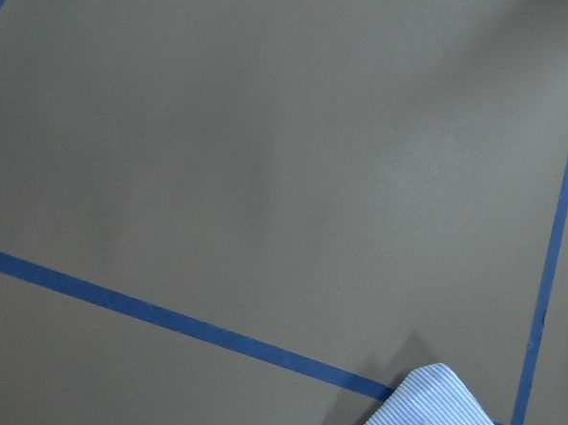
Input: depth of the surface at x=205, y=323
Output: Approx. 10.0in
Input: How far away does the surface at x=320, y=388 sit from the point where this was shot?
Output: Approx. 10.4in
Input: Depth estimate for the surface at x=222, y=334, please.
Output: Approx. 10.1in
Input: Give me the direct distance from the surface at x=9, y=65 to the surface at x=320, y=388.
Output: Approx. 10.1in
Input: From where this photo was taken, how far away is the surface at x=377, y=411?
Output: Approx. 10.5in
